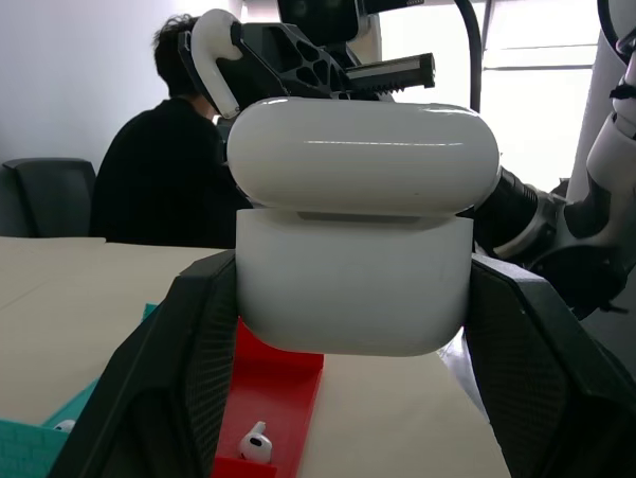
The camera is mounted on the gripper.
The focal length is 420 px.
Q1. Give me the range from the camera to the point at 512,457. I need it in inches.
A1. Somewhere near 2.8 inches.

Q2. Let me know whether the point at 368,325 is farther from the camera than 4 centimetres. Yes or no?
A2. Yes.

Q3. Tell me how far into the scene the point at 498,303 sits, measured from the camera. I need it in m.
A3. That's 0.077 metres.

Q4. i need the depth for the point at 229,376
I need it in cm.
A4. That's 8.3 centimetres.

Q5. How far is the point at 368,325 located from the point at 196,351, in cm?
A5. Straight line: 3.5 centimetres.

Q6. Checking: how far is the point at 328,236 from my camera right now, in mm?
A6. I'd estimate 85 millimetres.

